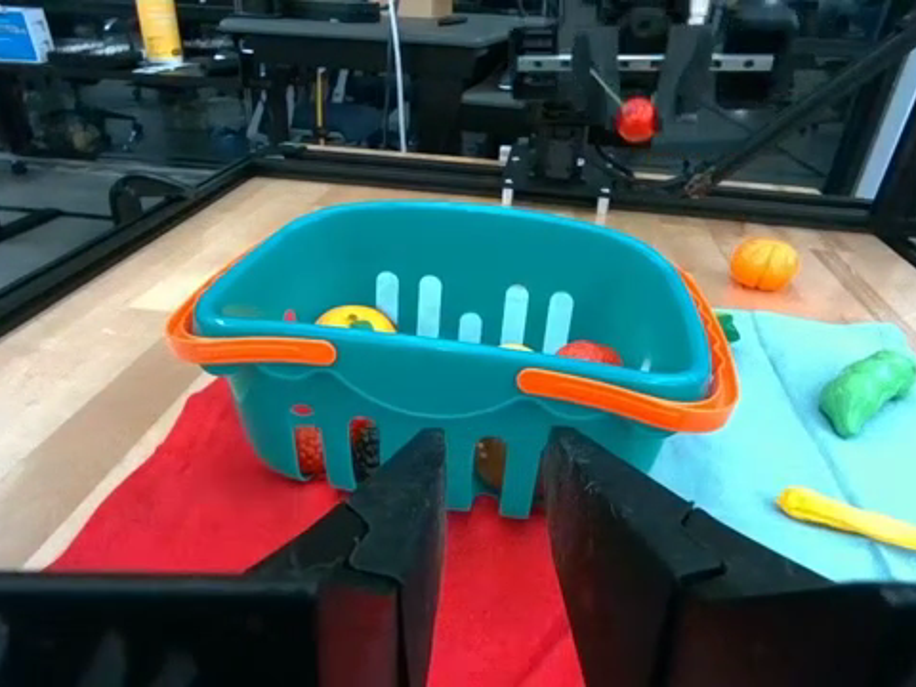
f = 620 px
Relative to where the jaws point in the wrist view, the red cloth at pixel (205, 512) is 11.1 centimetres down.
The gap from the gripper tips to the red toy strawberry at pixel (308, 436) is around 18.1 centimetres.
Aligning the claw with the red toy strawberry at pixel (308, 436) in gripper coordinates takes 7.1 centimetres left and 7.5 centimetres down.
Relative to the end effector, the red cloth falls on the left.
